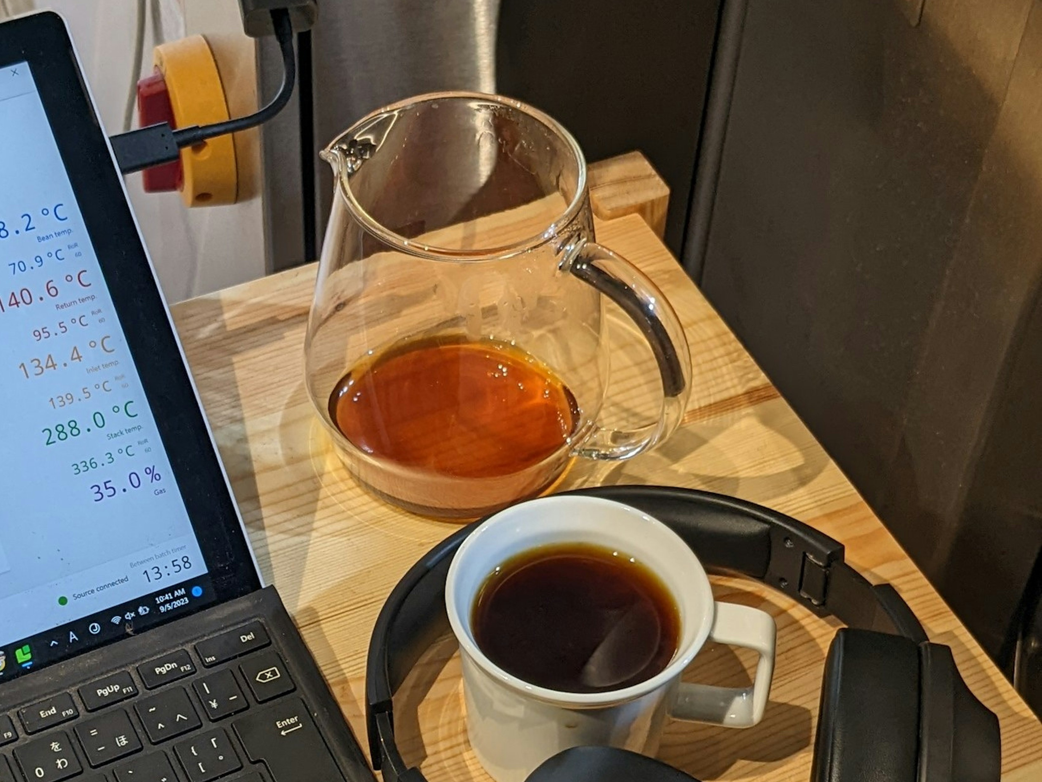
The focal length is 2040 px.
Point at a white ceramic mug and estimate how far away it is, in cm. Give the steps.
Pixel: (611, 714)
Opposite edges: (456, 639), (774, 646)
Size in pixels = sqrt((774 - 456)^2 + (646 - 639)^2) = 318 px
Physical size ≈ 9.6 cm
Depth = focal length * physical size / size in pixels = 2040 * 9.6 / 318 = 61.6 cm
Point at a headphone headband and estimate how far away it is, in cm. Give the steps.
Pixel: (707, 539)
Opposite edges: (373, 632), (843, 549)
Size in pixels = sqrt((843 - 373)^2 + (632 - 549)^2) = 477 px
Physical size ≈ 15.1 cm
Depth = focal length * physical size / size in pixels = 2040 * 15.1 / 477 = 64.6 cm
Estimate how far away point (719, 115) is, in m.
0.852
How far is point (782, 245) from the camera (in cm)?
82.7
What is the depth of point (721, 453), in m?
0.726
